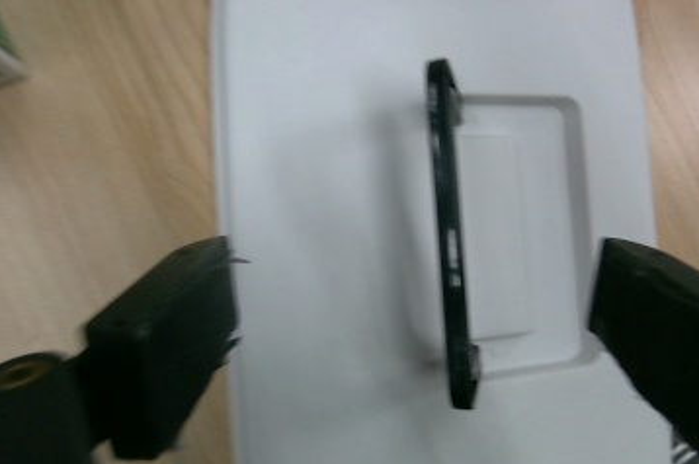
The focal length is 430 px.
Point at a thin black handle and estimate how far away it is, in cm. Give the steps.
Location: (444, 92)
Edges: (440, 59), (466, 409)
Apparent size = sqrt((466 - 440)**2 + (409 - 59)**2) = 351 px
True size ~ 10.1 cm
Depth = focal length * true size / apparent size = 430 * 10.1 / 351 = 12.4 cm
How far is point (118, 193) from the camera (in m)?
0.16
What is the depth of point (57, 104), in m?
0.16
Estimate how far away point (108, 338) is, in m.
0.06
